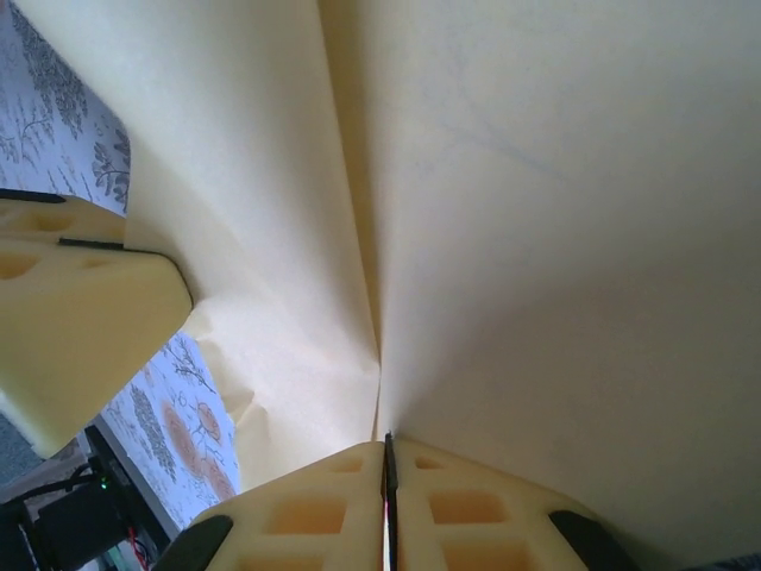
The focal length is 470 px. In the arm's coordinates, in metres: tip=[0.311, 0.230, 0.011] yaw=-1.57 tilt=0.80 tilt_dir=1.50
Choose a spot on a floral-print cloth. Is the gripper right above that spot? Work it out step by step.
Floral-print cloth: at (64, 145)
Going straight down, the gripper lands at: (396, 457)
Gap right in the image ≈ -0.208 m
Gap up in the image ≈ 0.050 m
Image right, in the arm's axes = (cos(yaw), sin(yaw)) = (cos(-1.57), sin(-1.57)) = (0.001, -1.000)
Image up, in the arm's axes = (-sin(yaw), cos(yaw)) = (1.000, 0.001)
Move = gap right * image right + gap up * image up = -0.208 * (0.001, -1.000) + 0.050 * (1.000, 0.001) = (0.050, 0.208) m
Goal = tip + move = (0.311, 0.230) + (0.050, 0.208) = (0.361, 0.438) m
Distance to move = sqrt(0.050^2 + 0.208^2) = 0.214 m
Lined up (within 0.02 m)? 0.214 >= 0.02, so no
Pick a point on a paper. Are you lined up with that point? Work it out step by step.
Paper: at (551, 167)
Going straight down, the gripper lands at: (396, 457)
Gap right in the image ≈ 0.026 m
Gap up in the image ≈ 0.061 m
Image right, in the arm's axes = (cos(yaw), sin(yaw)) = (cos(-1.57), sin(-1.57)) = (0.001, -1.000)
Image up, in the arm's axes = (-sin(yaw), cos(yaw)) = (1.000, 0.001)
Move = gap right * image right + gap up * image up = 0.026 * (0.001, -1.000) + 0.061 * (1.000, 0.001) = (0.061, -0.026) m
Goal = tip + move = (0.311, 0.230) + (0.061, -0.026) = (0.372, 0.204) m
Distance to move = sqrt(0.061^2 + (-0.026)^2) = 0.066 m
Lined up (within 0.02 m)? 0.066 >= 0.02, so no
